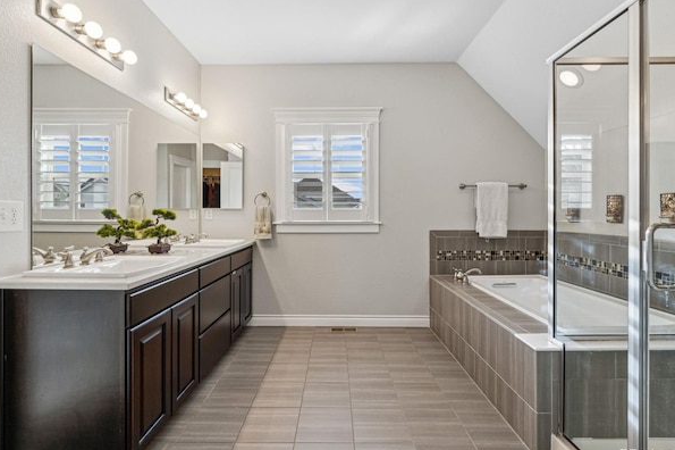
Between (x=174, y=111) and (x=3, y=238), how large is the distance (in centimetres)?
205

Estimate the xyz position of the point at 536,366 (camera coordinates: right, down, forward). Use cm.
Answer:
(90, 64, 199)

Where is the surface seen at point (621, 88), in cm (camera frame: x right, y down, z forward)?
(114, -55, 176)

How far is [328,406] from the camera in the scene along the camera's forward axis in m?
2.50

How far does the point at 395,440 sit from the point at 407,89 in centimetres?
311

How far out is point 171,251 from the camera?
305 centimetres

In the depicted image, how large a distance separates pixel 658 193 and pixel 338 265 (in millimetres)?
2874

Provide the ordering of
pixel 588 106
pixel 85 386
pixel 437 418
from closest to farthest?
pixel 85 386, pixel 588 106, pixel 437 418

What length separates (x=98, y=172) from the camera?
2.33m

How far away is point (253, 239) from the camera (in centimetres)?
416

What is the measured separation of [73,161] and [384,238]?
272cm

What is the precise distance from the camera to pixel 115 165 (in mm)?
2470

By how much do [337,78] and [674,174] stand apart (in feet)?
10.00

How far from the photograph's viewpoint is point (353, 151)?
13.4 ft

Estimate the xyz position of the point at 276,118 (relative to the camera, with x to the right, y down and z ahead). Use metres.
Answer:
(-0.59, -1.01, 4.12)

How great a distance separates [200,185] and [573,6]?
10.5 feet

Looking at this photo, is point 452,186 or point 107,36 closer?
point 107,36

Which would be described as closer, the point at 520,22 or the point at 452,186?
the point at 520,22

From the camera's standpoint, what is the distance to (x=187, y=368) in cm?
241

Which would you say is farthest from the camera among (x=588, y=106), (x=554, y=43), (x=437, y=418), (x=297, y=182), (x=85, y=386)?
(x=297, y=182)

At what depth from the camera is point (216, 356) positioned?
2970mm

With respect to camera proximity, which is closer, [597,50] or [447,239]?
[597,50]

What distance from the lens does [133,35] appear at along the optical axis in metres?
2.87
